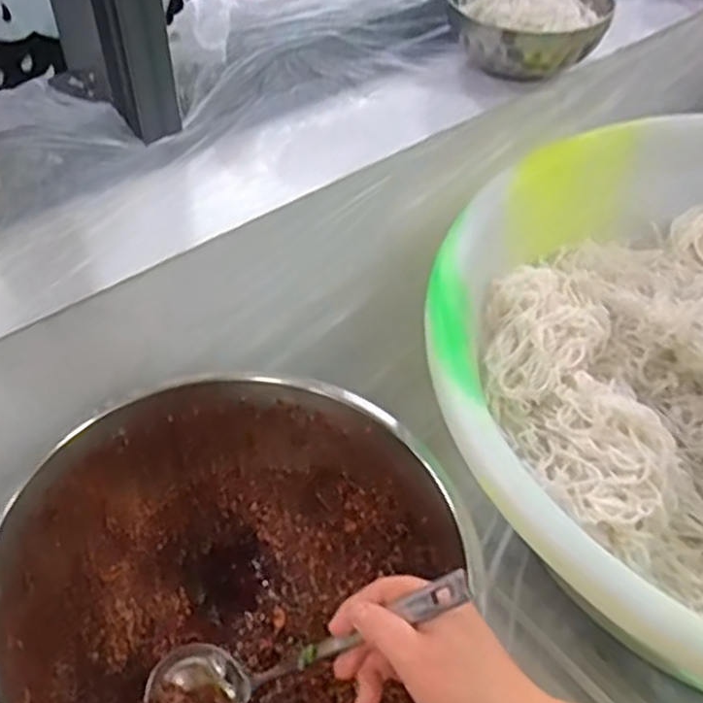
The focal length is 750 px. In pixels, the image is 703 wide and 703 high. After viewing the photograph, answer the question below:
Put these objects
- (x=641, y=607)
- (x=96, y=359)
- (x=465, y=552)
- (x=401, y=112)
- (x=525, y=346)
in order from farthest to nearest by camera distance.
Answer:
(x=401, y=112) → (x=525, y=346) → (x=96, y=359) → (x=465, y=552) → (x=641, y=607)

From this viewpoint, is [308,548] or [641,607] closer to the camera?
[641,607]

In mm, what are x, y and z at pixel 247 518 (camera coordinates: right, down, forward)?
(-93, 147, 670)

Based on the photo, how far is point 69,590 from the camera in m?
0.618

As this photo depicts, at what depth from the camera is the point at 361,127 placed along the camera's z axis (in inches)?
29.39

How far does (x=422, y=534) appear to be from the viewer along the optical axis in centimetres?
61.4

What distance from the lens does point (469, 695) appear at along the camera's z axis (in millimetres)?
382

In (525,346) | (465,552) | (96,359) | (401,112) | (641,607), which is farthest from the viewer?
(401,112)

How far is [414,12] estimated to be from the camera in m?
0.835

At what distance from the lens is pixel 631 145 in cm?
83.7

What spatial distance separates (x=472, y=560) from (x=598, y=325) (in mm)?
278

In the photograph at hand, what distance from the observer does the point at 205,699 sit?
49.7cm

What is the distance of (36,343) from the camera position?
0.603 meters

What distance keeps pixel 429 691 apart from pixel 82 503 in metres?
0.353

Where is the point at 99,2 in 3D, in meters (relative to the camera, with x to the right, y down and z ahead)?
(-0.205, -0.284, 0.596)

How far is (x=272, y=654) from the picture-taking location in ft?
1.937

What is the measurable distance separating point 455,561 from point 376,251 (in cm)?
33.1

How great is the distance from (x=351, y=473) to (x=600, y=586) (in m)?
0.250

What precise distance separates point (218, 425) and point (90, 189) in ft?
0.776

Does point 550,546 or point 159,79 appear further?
point 159,79

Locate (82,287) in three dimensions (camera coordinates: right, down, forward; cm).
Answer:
(-21.6, -5.1, 59.4)

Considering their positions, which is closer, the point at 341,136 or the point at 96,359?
the point at 96,359

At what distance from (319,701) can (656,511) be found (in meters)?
0.297
